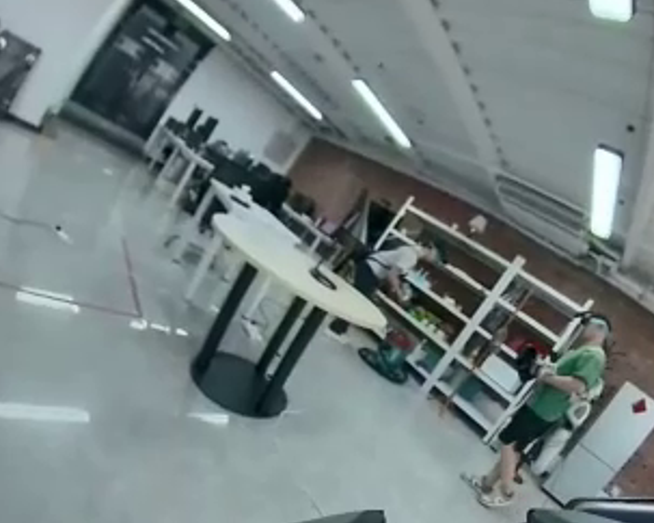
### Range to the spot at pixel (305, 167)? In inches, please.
It's about 292.6 inches away.

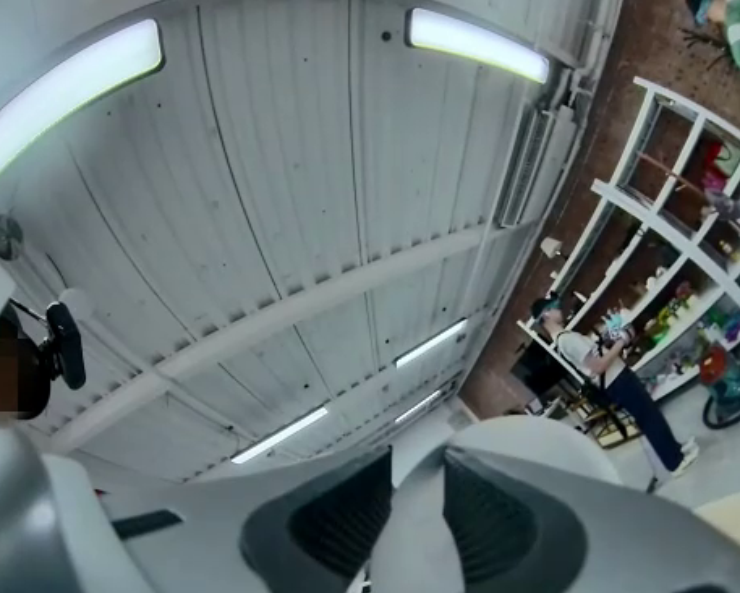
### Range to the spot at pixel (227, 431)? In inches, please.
It's about 97.8 inches away.

